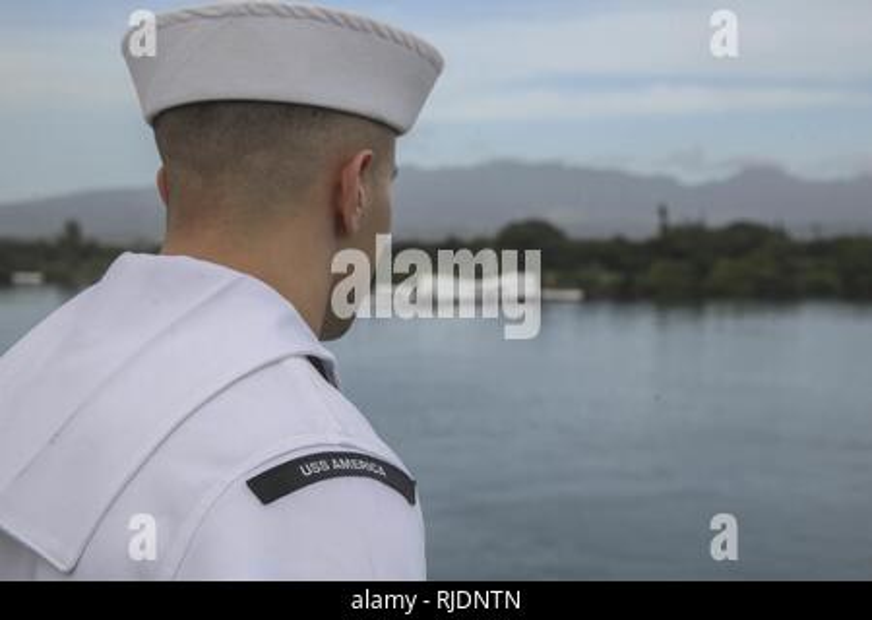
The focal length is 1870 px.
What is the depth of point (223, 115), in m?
1.557
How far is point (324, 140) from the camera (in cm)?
155.6
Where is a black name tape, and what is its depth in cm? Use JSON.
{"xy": [328, 471], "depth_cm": 136.8}
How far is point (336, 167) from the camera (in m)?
1.537
